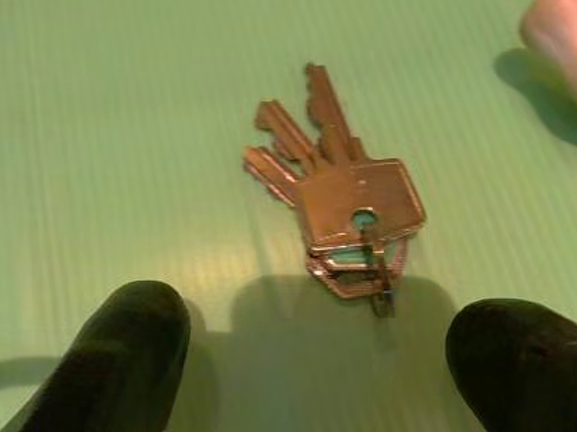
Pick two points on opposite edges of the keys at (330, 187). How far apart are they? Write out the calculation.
Real size ≈ 5.6 cm
Edges: (261, 102), (401, 273)
Size in pixels = √((401 - 261)² + (273 - 102)²) = 221 px
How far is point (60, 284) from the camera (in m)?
0.133
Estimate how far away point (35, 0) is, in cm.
15.8
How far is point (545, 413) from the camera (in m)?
0.075
